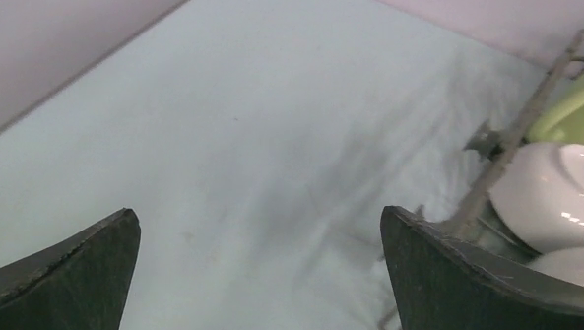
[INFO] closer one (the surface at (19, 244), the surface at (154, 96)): The surface at (19, 244)
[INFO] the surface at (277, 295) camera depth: 0.28 metres
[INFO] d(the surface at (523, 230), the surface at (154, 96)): 0.33 metres
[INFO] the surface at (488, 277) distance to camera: 0.09 metres
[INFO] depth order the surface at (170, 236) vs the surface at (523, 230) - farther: The surface at (523, 230)
